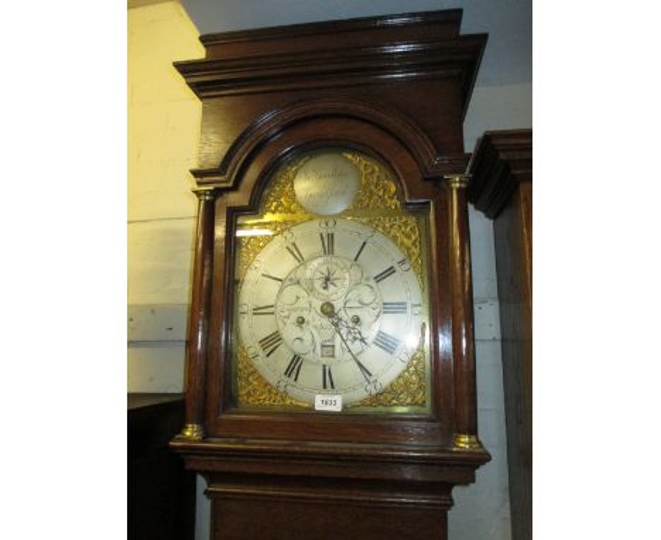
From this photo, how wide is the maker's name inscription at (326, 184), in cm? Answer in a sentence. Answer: The real-world width of the maker's name inscription at (326, 184) is close to 10.8 centimeters.
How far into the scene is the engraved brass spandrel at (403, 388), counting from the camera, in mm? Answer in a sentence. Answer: The engraved brass spandrel at (403, 388) sits 847 millimeters from the camera.
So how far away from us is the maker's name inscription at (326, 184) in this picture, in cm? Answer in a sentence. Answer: From the viewpoint of this photo, the maker's name inscription at (326, 184) is 91.5 centimeters away.
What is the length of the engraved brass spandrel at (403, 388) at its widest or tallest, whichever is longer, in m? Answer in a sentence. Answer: At full length, the engraved brass spandrel at (403, 388) measures close to 0.120 meters.
